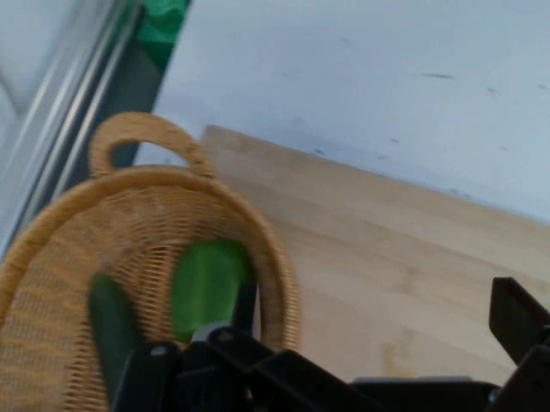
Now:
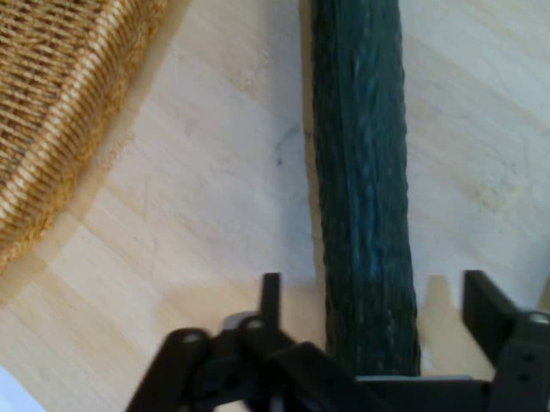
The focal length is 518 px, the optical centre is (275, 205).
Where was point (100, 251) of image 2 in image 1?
out of view
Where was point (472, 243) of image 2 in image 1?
out of view
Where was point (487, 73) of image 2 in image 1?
[485, 350]
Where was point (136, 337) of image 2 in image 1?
out of view
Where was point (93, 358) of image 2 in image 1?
out of view
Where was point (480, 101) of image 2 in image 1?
[487, 370]
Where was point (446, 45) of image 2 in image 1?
[453, 337]
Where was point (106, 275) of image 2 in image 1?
out of view
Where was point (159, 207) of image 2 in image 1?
out of view
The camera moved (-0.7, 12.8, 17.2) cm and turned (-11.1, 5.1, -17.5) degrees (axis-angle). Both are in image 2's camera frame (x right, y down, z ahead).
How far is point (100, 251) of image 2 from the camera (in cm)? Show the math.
Match in image 1: out of view, so can't triangulate
Estimated depth ≈ 23.7 cm
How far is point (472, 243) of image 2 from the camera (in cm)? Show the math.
Match in image 1: out of view, so can't triangulate
Estimated depth ≈ 22.6 cm
